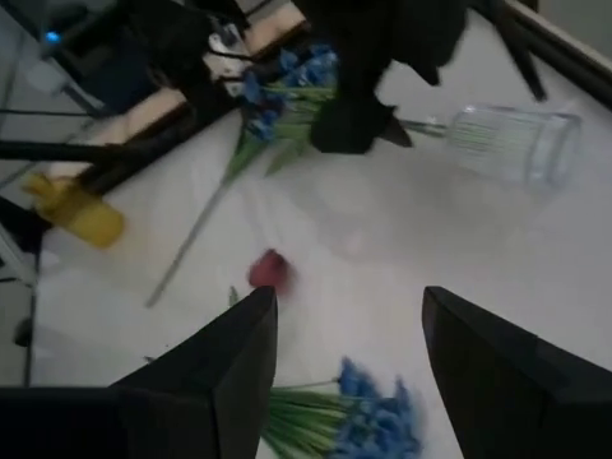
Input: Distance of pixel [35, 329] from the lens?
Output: I'd say 578 mm.
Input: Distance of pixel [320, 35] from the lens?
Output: I'd say 316 mm.
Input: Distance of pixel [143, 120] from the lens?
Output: I'd say 717 mm.
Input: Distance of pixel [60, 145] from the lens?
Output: I'd say 592 mm.
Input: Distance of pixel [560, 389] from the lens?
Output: I'd say 57 mm.
